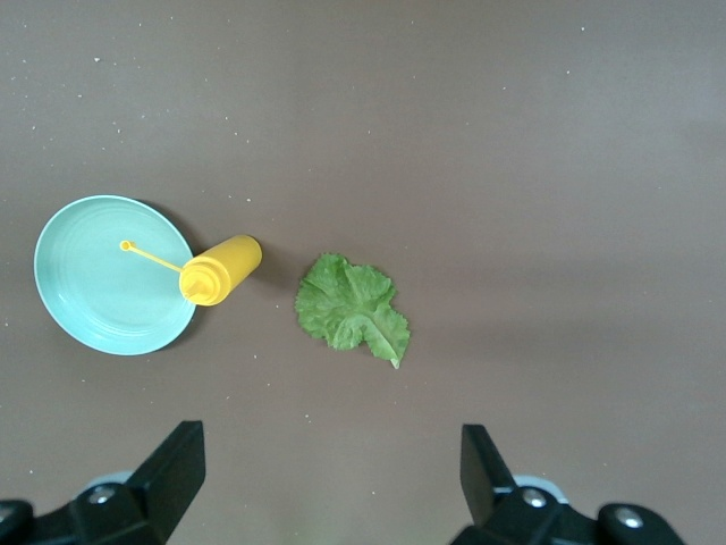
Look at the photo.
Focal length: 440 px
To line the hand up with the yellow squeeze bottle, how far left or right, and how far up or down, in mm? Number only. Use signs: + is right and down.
[-120, -34]
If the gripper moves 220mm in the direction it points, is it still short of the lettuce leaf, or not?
Yes
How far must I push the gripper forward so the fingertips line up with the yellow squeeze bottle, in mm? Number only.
251
